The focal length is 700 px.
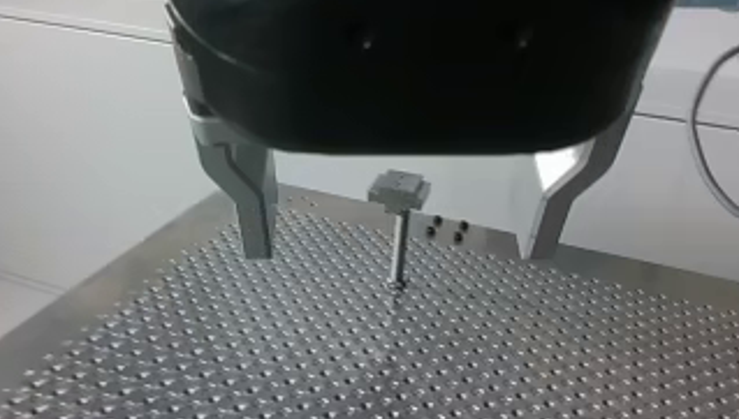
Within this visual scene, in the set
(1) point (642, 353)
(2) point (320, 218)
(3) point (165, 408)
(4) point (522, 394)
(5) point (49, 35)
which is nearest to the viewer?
(3) point (165, 408)

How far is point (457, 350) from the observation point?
570 mm

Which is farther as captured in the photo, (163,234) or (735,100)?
(735,100)

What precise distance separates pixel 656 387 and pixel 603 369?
0.130 feet

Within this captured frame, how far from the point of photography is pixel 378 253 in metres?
0.703

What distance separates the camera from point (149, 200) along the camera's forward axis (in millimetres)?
1545

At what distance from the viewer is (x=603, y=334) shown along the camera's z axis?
1.992 feet

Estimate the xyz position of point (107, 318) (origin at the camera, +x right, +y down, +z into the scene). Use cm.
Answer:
(-21.4, 8.9, 56.9)

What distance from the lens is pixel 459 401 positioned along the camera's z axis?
1.685ft

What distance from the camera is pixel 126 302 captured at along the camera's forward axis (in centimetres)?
59.2

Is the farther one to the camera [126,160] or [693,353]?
[126,160]

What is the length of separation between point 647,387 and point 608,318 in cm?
9.3

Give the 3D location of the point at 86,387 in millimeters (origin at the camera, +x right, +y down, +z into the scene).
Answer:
(-200, 126, 494)

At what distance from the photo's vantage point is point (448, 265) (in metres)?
0.694

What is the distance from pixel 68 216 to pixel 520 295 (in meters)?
1.327

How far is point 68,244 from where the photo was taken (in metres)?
1.702

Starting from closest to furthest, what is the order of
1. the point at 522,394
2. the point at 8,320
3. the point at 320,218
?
1. the point at 522,394
2. the point at 320,218
3. the point at 8,320

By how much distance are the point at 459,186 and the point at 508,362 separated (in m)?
0.491

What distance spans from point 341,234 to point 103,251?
111.5cm

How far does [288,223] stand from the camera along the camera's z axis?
29.39 inches

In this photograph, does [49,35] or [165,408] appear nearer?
[165,408]

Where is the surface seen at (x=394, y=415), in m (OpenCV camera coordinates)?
(0.018, 0.145, 0.497)

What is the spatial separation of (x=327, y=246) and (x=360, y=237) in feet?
0.133
